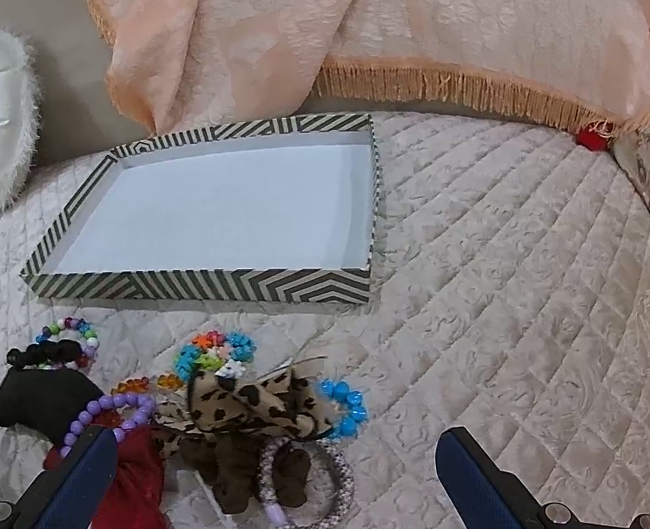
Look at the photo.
Operator: Can you tell how far the striped tray at 205,285 is from the camera?
Robot: 0.268 m
Operator: Camera-to-brown scrunchie at 229,471 range?
Robot: 0.151 m
Operator: Say the depth of the leopard-print fabric bow at 254,403.
Robot: 0.152 m
Operator: Which sits in front relative to the camera, the spot at pixel 121,331 or the red velvet pouch at 133,496?
Robot: The red velvet pouch at 133,496
